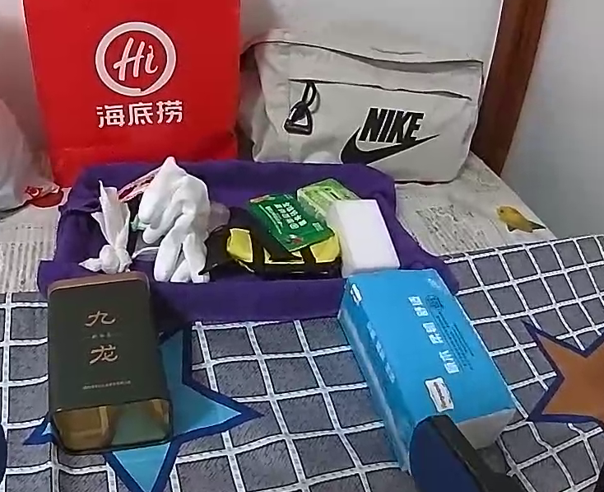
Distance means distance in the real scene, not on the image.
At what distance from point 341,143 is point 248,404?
1.139 feet

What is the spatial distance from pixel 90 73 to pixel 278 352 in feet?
1.134

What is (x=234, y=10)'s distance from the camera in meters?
0.488

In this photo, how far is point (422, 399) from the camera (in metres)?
0.328

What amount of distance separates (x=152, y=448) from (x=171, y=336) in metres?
0.105

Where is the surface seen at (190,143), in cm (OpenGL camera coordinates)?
(-12.6, 11.9, -56.5)

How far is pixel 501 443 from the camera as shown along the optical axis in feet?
1.196

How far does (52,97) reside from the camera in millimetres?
486

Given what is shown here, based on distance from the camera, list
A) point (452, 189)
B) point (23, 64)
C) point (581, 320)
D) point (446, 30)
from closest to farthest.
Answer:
point (581, 320) → point (23, 64) → point (452, 189) → point (446, 30)

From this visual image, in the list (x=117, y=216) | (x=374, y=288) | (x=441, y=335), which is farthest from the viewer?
(x=117, y=216)

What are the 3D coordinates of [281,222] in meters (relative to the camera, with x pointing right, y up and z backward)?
(-0.020, 0.024, -0.518)

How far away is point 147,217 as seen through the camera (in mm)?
435

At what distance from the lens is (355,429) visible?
367mm

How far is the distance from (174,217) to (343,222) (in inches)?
6.34

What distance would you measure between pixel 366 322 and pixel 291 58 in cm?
33.8

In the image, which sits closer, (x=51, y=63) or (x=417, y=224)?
(x=51, y=63)

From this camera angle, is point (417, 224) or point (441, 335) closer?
point (441, 335)

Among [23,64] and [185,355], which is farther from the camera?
[23,64]

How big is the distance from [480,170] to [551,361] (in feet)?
1.235

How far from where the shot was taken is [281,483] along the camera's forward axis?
31.9 cm

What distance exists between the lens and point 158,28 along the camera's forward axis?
0.473 meters

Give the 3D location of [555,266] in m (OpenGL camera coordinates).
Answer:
(0.305, -0.020, -0.548)

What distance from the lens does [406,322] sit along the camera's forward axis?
0.382m
